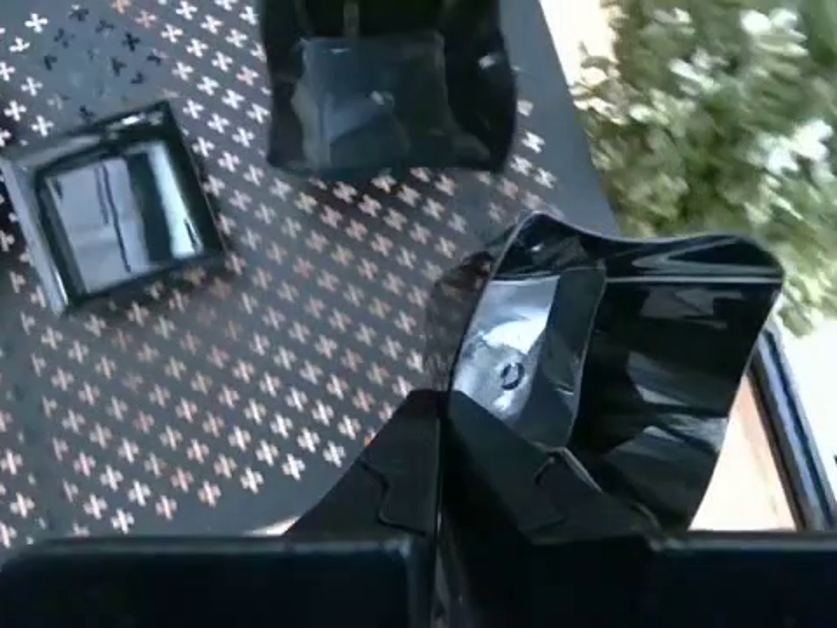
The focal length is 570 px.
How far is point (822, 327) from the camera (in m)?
0.251
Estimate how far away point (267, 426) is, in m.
0.213
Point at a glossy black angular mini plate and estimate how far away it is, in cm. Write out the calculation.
Position in the image: (108, 199)
Endpoints: (25, 234), (198, 178)
Size in the image = √((198 − 25)² + (234 − 178)²) = 182 px
True size ≈ 6.4 cm
Distance from the camera = focal length × true size ÷ size in the image = 570 × 6.4 ÷ 182 = 20.0 cm
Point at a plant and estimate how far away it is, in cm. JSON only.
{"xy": [755, 103], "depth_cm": 20.3}
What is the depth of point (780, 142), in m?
0.203
